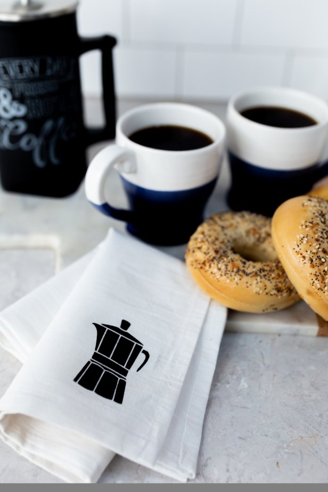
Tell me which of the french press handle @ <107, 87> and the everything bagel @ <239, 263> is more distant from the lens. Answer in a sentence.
The french press handle is farther.
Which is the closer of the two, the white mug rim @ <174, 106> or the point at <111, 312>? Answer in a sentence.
Pretty sure it's the point at <111, 312>.
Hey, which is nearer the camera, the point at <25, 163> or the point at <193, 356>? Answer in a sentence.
It's the point at <193, 356>.
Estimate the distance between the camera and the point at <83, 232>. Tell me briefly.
Somewhere near 644mm.
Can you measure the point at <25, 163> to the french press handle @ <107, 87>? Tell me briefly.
Roughly 108mm in a straight line.
